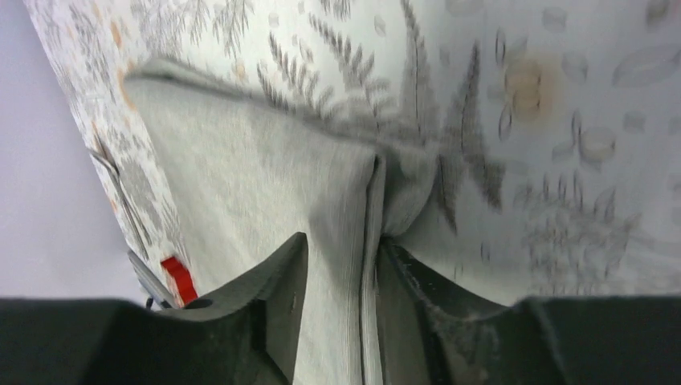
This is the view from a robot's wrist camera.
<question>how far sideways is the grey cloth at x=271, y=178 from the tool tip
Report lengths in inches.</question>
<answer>left by 1.5 in</answer>
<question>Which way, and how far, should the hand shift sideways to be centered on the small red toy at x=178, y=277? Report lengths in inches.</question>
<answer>left by 7.9 in</answer>
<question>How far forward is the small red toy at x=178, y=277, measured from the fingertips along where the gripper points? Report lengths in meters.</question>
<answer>0.113 m</answer>
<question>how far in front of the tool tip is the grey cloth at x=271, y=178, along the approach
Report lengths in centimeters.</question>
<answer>4.0 cm</answer>
